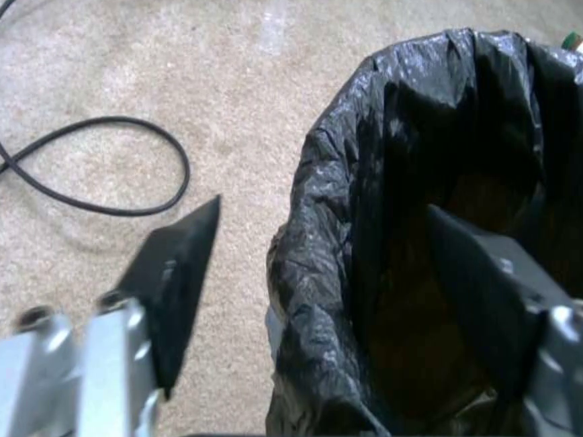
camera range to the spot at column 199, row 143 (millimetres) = 483
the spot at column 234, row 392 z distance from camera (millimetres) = 326
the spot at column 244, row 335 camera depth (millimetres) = 356
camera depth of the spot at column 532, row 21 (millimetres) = 1024
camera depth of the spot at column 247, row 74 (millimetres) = 587
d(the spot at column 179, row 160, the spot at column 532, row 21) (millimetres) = 1156
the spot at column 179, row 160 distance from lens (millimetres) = 462
